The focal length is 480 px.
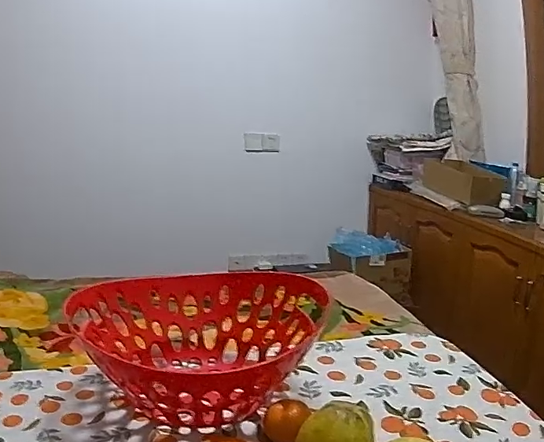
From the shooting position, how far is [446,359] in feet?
1.826

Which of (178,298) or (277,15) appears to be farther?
(277,15)

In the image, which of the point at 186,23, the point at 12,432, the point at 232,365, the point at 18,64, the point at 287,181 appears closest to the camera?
the point at 12,432

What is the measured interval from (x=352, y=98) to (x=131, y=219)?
1.300m

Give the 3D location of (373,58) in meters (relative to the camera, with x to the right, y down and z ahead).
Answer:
(0.569, -0.894, 2.482)

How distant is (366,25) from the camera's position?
7.989 ft

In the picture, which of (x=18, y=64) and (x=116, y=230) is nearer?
(x=18, y=64)

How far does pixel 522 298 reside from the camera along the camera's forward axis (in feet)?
4.997

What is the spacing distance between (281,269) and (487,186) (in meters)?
1.135

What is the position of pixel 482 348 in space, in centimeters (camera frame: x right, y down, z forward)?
(83.6, 43.9, 171.2)

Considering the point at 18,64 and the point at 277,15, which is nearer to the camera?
the point at 18,64

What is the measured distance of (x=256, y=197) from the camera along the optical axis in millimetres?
2454

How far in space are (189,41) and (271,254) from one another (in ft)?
3.809

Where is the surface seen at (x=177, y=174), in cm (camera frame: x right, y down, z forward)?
(-44.8, -22.9, 231.1)

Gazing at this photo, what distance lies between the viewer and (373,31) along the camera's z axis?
245.0 cm

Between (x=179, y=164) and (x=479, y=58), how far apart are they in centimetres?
161.6

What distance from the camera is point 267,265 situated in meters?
2.503

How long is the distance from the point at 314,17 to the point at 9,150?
5.351 ft

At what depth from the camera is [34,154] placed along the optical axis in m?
2.069

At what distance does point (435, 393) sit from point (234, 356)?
9.09 inches

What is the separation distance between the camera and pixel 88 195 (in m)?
2.193

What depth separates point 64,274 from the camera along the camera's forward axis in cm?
222.7

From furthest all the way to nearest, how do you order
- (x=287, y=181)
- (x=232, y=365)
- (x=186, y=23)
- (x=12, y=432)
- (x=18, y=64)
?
1. (x=287, y=181)
2. (x=186, y=23)
3. (x=18, y=64)
4. (x=232, y=365)
5. (x=12, y=432)
